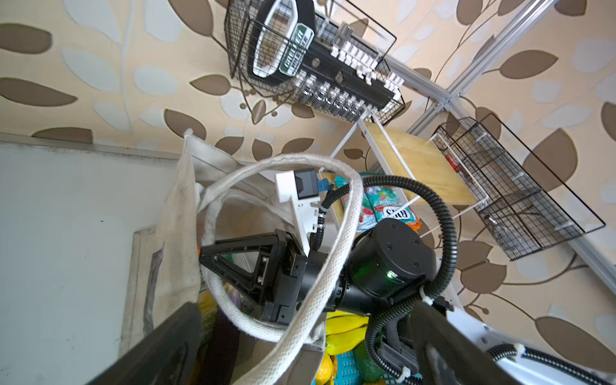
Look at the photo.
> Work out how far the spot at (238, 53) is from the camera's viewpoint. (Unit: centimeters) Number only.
33.2
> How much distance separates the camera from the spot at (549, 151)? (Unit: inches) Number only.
21.9
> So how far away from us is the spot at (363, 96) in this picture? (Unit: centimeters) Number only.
44.2
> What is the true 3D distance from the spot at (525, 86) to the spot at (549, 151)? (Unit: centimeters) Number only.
18.3
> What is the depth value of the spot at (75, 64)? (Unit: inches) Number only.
15.9
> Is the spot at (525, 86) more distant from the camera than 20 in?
yes
